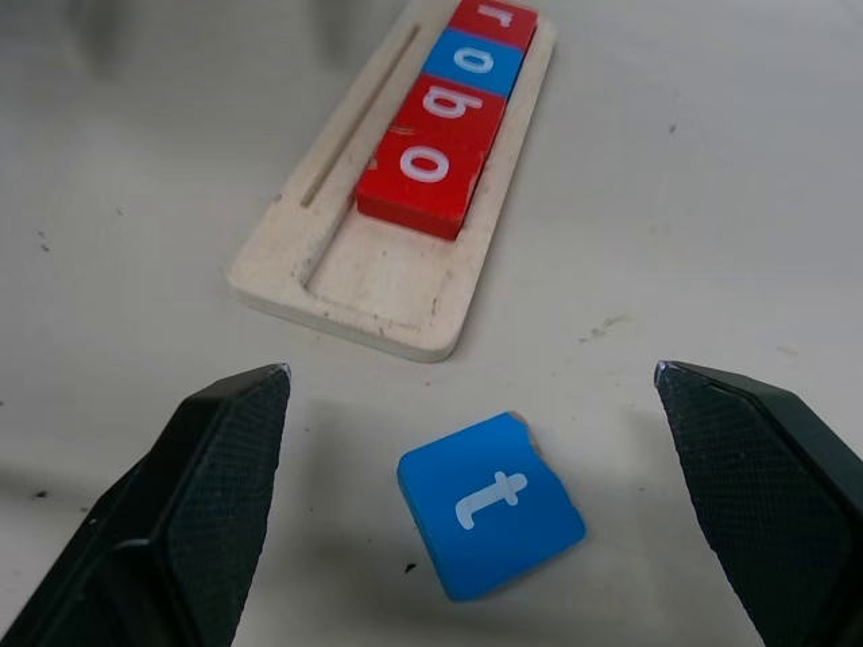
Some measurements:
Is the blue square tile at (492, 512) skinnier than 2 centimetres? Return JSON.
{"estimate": false}
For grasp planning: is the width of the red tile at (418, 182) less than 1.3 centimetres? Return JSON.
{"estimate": false}
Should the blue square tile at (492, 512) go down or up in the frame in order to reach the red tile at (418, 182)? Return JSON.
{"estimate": "up"}
